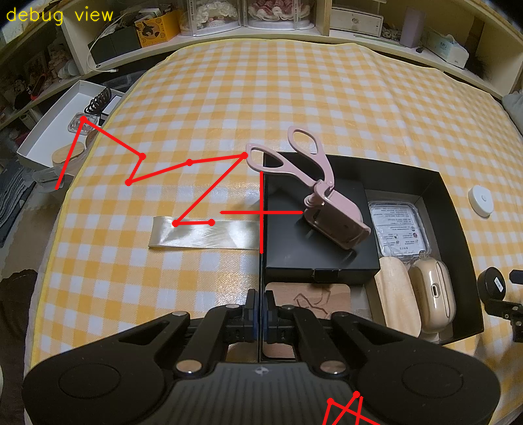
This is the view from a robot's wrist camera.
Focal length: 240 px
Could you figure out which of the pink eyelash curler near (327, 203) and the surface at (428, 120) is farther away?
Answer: the surface at (428, 120)
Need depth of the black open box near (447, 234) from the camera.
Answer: 200 mm
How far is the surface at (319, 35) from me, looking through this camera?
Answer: 427 mm
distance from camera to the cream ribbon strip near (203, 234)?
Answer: 245 mm
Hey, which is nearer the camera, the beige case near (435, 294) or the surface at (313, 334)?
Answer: the surface at (313, 334)
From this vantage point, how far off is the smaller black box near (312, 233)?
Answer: 201 mm
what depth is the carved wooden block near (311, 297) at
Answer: 198 mm
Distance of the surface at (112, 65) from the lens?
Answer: 468 mm
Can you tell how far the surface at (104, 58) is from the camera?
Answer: 476 mm
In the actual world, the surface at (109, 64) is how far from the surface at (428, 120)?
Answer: 809 mm
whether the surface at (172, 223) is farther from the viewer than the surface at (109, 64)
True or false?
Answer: false
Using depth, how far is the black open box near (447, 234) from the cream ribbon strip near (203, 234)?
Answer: 258 mm
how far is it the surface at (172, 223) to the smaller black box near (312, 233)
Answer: 143 mm
